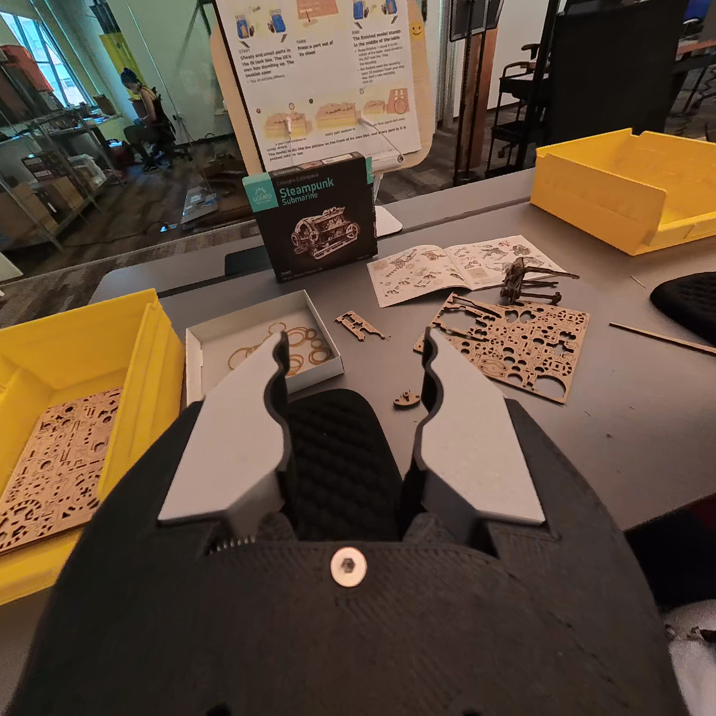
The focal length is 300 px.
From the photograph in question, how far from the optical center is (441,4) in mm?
3125

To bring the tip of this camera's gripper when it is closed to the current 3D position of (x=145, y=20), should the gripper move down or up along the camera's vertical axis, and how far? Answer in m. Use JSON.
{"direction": "up", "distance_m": 4.656}

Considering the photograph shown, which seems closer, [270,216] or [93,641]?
[93,641]

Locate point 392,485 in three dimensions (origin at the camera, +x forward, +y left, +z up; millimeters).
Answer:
(272, -31, -116)

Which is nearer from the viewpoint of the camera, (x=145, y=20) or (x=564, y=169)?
(x=564, y=169)

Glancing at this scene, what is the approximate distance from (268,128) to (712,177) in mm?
752

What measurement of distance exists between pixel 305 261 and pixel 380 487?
1.369 feet

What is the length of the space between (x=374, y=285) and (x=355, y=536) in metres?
0.386

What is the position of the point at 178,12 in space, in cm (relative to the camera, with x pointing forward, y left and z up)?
(424.3, 254.1, 488.0)

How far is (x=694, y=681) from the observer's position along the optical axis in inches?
7.69

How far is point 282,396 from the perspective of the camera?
10.7cm

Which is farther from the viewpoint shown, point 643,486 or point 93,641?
point 643,486

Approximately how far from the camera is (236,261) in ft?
2.118

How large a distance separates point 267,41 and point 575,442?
0.675 meters

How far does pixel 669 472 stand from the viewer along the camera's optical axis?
26.6 cm

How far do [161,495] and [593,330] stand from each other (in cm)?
48.2

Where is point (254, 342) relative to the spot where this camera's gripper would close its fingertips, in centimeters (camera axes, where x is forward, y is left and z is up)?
(30.2, 15.7, 0.9)

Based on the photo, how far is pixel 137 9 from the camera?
4.072m

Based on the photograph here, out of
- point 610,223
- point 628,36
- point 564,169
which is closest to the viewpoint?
point 610,223

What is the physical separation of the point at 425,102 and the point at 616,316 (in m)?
0.472

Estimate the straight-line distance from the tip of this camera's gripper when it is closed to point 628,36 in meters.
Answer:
1.366

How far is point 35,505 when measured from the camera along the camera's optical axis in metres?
0.303

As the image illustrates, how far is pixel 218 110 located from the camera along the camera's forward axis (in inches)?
185.37

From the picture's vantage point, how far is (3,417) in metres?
0.354

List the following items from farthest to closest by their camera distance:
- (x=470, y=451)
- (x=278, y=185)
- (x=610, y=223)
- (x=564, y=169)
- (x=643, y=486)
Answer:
1. (x=564, y=169)
2. (x=610, y=223)
3. (x=278, y=185)
4. (x=643, y=486)
5. (x=470, y=451)

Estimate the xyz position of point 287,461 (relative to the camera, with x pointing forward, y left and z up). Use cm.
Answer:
(7.3, 1.7, -2.5)

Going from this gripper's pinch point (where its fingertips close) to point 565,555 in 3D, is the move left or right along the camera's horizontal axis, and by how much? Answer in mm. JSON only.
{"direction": "right", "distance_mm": 39}
